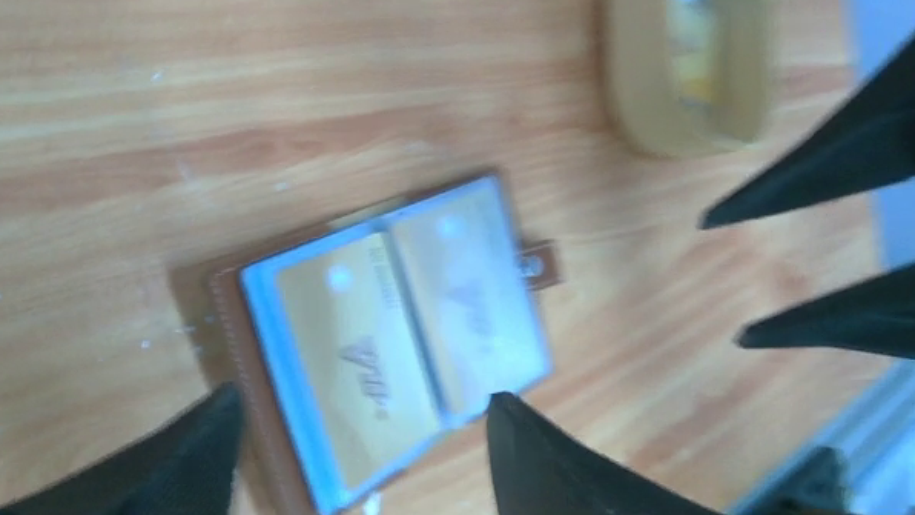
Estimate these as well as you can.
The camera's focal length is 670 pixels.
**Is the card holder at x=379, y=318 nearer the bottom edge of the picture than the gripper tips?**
No.

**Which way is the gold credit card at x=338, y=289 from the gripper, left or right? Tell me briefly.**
Hmm, left.

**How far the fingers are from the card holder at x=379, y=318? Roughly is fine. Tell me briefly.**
Estimated at 11 centimetres.

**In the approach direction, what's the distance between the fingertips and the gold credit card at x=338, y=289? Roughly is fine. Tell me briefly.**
Around 8 centimetres to go.

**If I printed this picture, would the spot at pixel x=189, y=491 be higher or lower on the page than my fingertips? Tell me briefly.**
In the picture, the spot at pixel x=189, y=491 appears lower than the fingertips.

